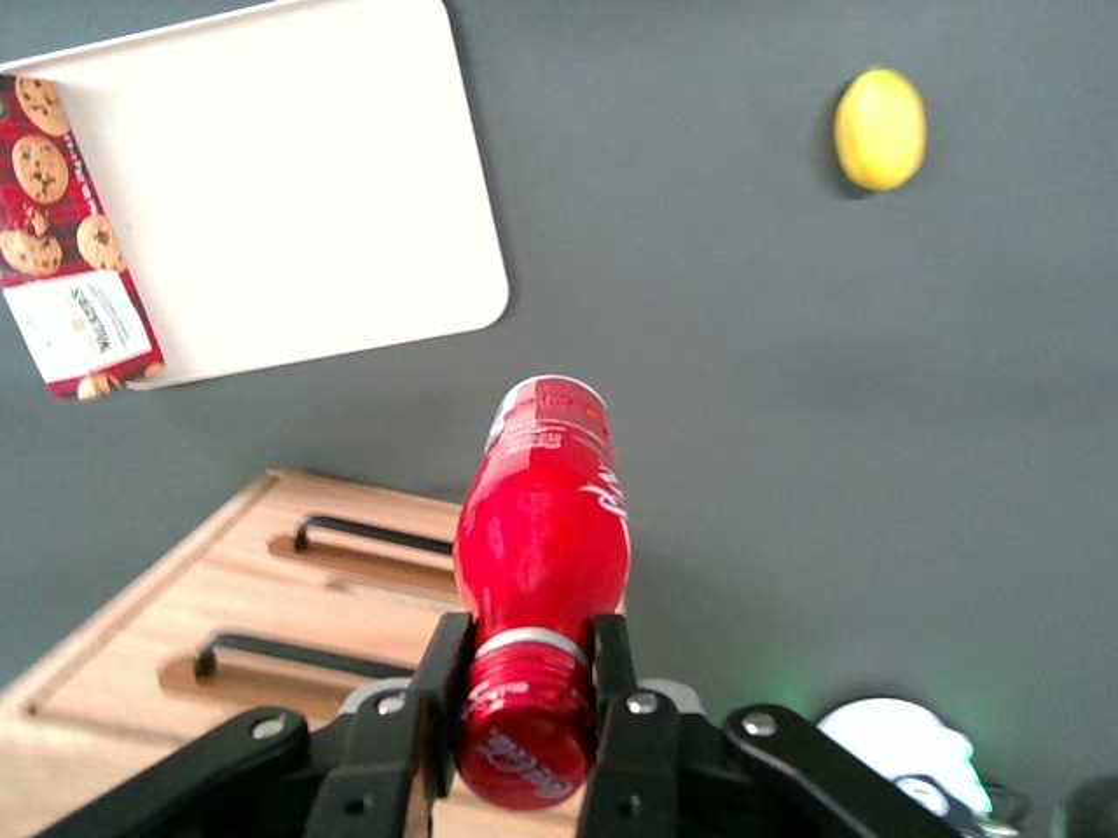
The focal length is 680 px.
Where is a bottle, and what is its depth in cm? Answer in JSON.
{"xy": [544, 533], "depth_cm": 16.1}
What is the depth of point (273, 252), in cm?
55.8
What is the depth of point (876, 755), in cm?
66.0
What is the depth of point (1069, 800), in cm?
74.0
